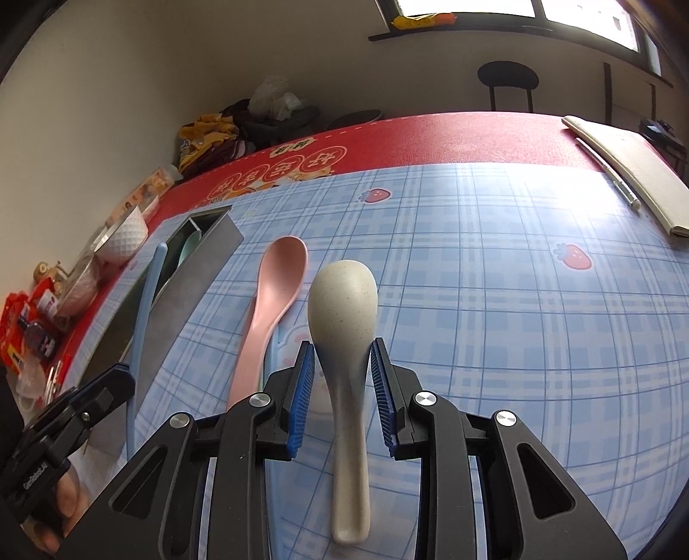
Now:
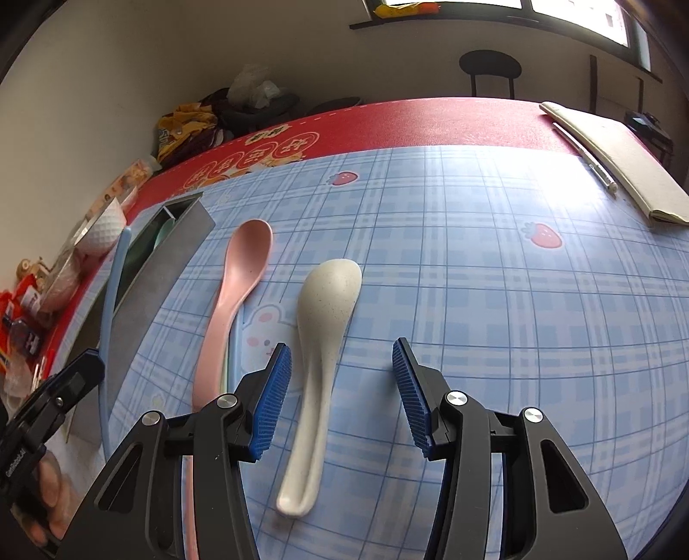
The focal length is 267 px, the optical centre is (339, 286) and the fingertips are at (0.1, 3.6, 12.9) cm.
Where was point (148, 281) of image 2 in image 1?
[175, 295]
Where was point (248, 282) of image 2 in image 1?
[283, 301]
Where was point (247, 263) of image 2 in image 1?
[282, 281]
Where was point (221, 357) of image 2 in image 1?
[256, 378]
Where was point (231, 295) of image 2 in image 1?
[267, 314]
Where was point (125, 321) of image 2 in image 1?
[151, 334]
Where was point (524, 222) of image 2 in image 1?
[555, 243]
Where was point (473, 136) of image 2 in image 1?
[501, 153]
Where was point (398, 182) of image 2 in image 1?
[432, 201]
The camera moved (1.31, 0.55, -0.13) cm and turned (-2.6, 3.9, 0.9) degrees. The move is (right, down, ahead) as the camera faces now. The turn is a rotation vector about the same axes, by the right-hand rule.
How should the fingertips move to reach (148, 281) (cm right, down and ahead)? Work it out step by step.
In image 1: (175, 295)
Lens distortion: too large to triangulate
Depth by eye: about 19.6 cm
Right of the camera: about -17.3 cm
Down from the camera: about -0.5 cm
From the fingertips = (right, down, depth) - fingertips = (-17.3, -0.5, 19.6) - (0.1, 3.6, 12.9) = (-17.4, -4.1, 6.7) cm
Between the fingers? no
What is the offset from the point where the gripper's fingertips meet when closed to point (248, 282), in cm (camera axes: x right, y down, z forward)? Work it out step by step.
In image 1: (283, 301)
Lens distortion: too large to triangulate
Depth by eye: about 17.8 cm
Right of the camera: about -6.4 cm
Down from the camera: about -0.3 cm
From the fingertips = (right, down, depth) - fingertips = (-6.4, -0.3, 17.8) - (0.1, 3.6, 12.9) = (-6.5, -3.9, 4.9) cm
Between the fingers? no
